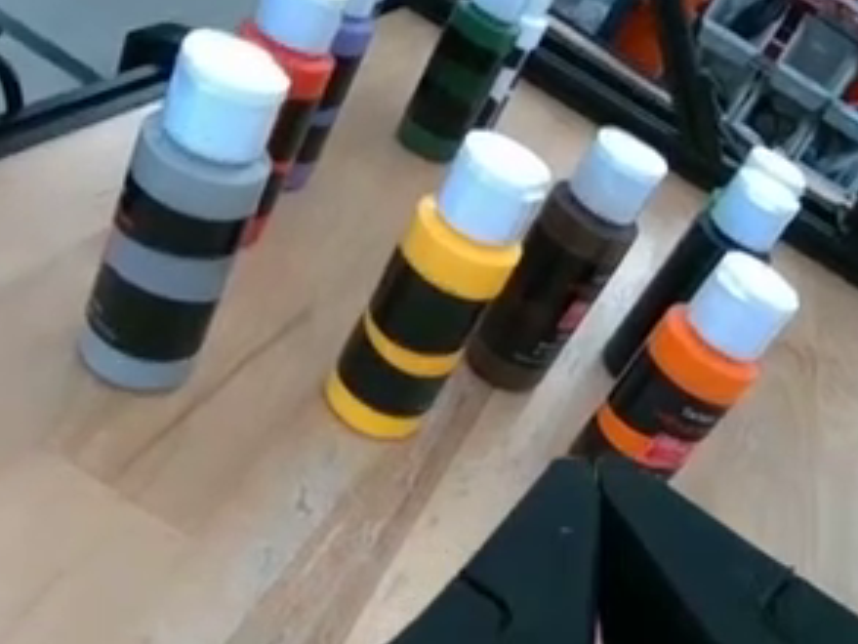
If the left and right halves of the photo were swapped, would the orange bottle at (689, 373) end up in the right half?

No

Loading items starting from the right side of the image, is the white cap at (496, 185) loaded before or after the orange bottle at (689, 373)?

After

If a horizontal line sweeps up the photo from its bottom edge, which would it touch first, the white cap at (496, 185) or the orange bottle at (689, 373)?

The orange bottle

